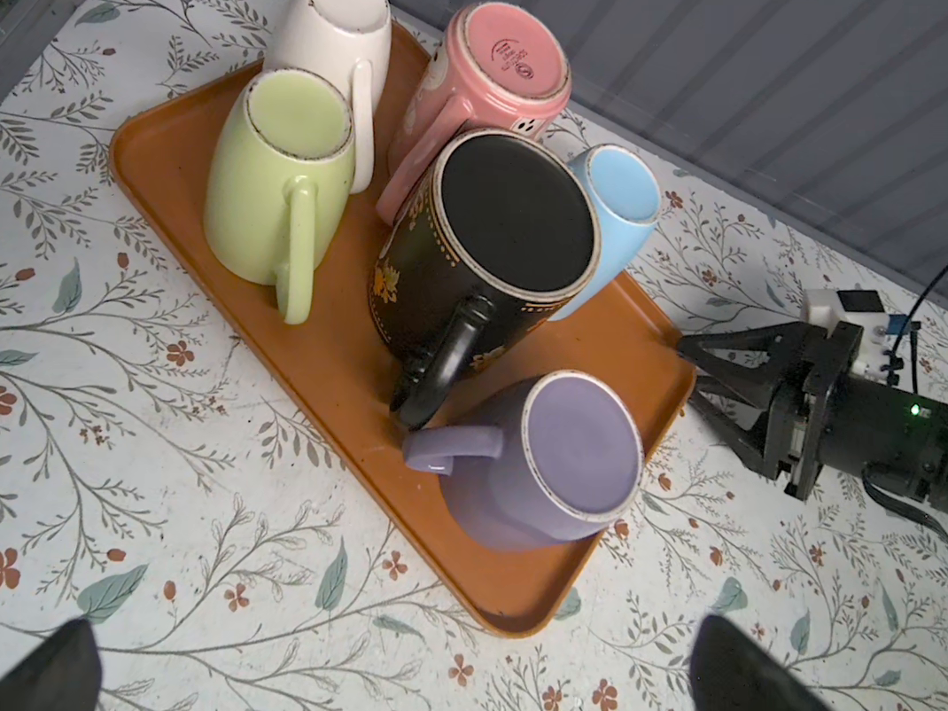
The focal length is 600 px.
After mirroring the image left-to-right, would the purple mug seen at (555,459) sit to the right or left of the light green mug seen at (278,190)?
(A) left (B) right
(A) left
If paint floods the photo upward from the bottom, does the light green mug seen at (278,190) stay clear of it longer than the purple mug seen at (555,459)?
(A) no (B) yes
(B) yes
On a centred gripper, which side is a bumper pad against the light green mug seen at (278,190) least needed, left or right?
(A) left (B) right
(B) right
